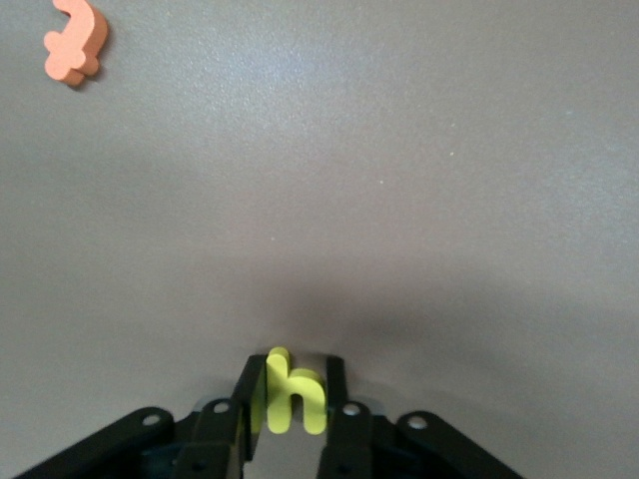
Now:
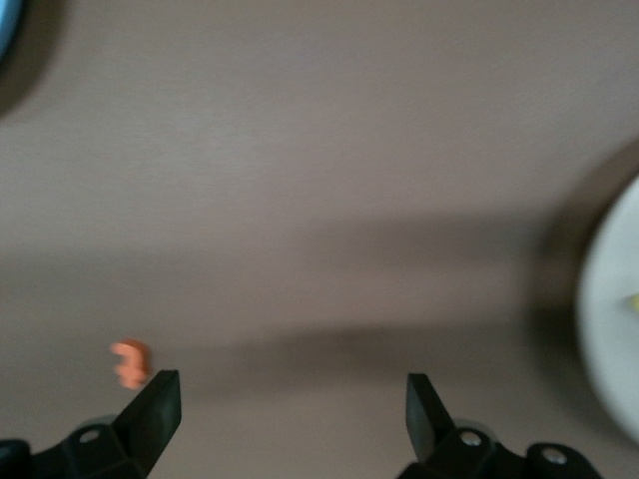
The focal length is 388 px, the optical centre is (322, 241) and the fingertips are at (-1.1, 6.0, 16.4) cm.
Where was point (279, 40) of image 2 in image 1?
out of view
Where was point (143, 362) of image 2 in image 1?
[99, 45]
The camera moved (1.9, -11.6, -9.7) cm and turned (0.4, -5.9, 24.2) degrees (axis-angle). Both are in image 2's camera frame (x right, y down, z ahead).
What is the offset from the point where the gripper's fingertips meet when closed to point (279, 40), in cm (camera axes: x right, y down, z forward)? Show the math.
Match in image 1: out of view, so can't triangulate
Depth by eye ≈ 21.7 cm
Right of the camera = (x - centre x) · depth / focal length = (279 - 322) · 21.7 / 388 = -2.4 cm
Down from the camera = (y - centre y) · depth / focal length = (40 - 241) · 21.7 / 388 = -11.2 cm
From the fingertips = (right, down, depth) - fingertips = (-2.4, -11.2, 21.7) - (-1.1, 6.0, 16.4) = (-1.3, -17.2, 5.3) cm
Between the fingers? no
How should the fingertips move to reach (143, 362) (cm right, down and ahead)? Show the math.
Match in image 1: (99, 45)
Lens distortion: small
Without the rotation = (99, 45) rotated by (-0.4, 5.9, -24.2) degrees = (94, 154)
Parallax in y = 154 - 362 = -208 px
Pixels from centre = 154 - 241 = -87 px
Depth = (focal length · move down - pixels from centre · move ahead) / parallax = (388 · (-11.6) - (-87) · (-9.7)) / (-208) = (-4500.8 - 843.9) / (-208) = -5344.7 / (-208) = 25.7 cm
Right of the camera ≈ -11.9 cm
Down from the camera ≈ 8.2 cm
From the fingertips = (right, down, depth) - fingertips = (-11.9, 8.2, 25.7) - (-1.1, 6.0, 16.4) = (-10.8, 2.2, 9.3) cm
Between the fingers? no
